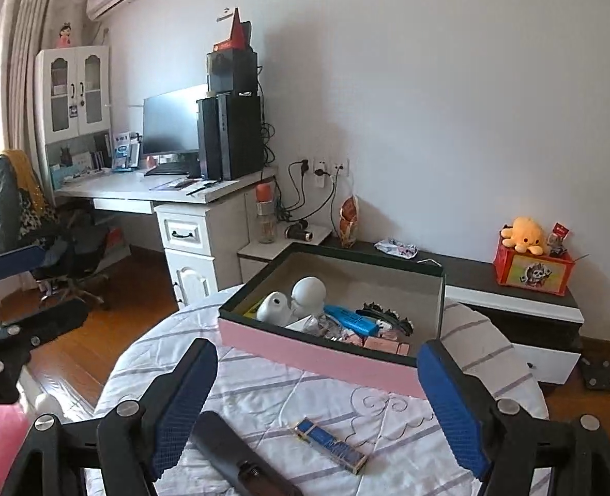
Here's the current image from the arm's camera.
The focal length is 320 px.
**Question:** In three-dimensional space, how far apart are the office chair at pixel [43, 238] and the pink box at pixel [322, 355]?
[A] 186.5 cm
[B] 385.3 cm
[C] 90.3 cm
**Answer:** [A]

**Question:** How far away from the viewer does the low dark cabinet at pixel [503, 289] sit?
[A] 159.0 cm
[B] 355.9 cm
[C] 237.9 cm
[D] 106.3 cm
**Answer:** [D]

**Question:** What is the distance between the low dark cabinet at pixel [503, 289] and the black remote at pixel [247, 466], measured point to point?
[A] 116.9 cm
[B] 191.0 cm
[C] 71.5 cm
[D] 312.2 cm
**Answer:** [A]

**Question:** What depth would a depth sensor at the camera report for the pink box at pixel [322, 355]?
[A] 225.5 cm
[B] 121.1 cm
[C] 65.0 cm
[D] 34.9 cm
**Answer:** [D]

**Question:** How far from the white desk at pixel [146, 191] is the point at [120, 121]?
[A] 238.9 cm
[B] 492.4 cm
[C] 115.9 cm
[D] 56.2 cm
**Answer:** [C]

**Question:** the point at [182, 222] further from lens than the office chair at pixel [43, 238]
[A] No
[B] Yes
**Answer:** [A]

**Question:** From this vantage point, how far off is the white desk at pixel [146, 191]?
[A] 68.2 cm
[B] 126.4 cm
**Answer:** [B]

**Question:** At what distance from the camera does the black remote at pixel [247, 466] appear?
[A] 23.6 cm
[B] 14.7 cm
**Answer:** [A]

